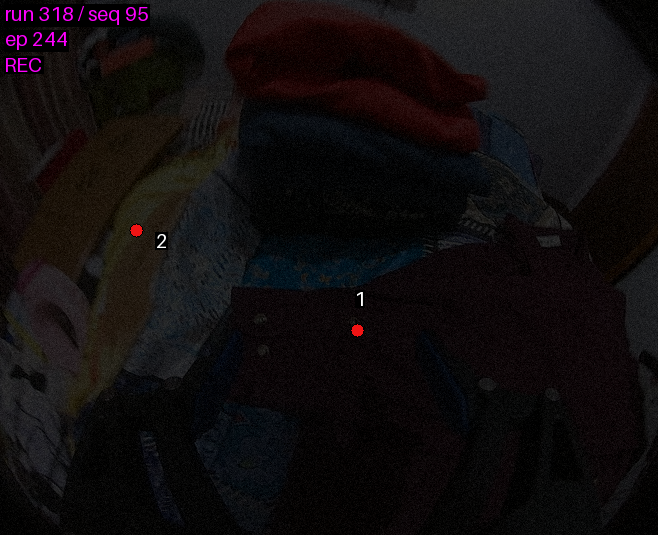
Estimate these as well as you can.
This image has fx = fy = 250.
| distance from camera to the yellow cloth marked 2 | 0.221 meters |
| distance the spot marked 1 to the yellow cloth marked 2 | 0.260 meters |
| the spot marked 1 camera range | 0.215 meters |
